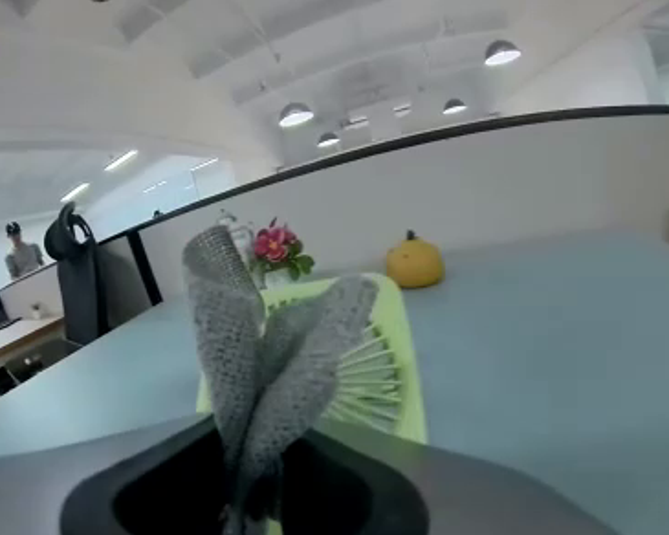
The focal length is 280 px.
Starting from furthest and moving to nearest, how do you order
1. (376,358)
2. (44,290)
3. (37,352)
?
(44,290) > (37,352) > (376,358)

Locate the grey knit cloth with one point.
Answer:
(259, 343)

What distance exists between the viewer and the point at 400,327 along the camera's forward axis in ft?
0.510

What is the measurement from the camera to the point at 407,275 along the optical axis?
44.5cm

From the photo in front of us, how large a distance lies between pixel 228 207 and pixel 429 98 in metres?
5.797

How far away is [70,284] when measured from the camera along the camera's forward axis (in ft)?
2.222

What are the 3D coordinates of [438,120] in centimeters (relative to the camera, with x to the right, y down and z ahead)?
(217.8, -286.4, 521.4)

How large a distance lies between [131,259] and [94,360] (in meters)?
0.454

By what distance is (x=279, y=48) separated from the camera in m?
3.539

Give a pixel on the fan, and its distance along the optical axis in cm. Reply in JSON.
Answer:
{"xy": [382, 363], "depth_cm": 15.0}

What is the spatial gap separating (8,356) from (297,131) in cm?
619.0

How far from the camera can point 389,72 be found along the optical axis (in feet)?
15.677

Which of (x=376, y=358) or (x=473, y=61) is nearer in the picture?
(x=376, y=358)

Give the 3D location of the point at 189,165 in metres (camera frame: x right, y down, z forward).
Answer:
(-2.643, -1.977, 4.520)

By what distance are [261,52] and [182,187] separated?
284.9cm

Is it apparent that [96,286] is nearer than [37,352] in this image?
Yes

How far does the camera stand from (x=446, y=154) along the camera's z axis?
21.48 inches

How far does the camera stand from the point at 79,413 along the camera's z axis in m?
0.222

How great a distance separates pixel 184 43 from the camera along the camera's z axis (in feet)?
9.013
